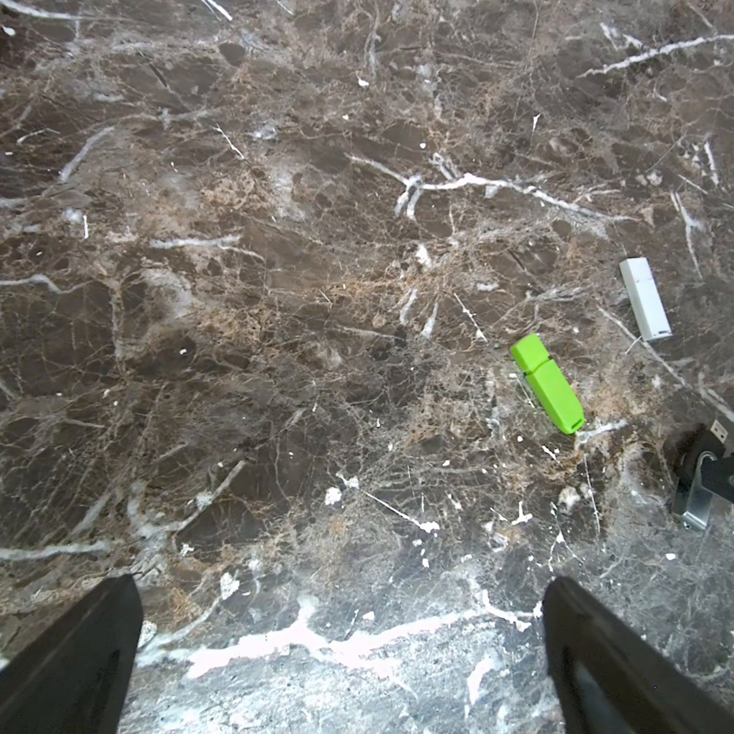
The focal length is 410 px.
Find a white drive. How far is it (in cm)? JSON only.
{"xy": [637, 271], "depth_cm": 29.1}
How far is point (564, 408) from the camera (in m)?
0.250
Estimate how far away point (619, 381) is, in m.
0.276
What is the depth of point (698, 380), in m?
0.293
